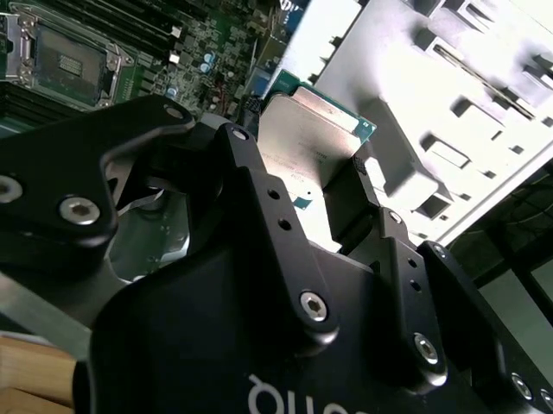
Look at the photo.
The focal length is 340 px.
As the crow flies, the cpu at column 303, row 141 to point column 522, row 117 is 14 inches.
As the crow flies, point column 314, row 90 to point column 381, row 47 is 9 inches.
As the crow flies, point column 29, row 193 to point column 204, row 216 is 2 inches.
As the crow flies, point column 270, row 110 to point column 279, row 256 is 3 inches.
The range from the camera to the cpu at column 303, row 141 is 6 inches.
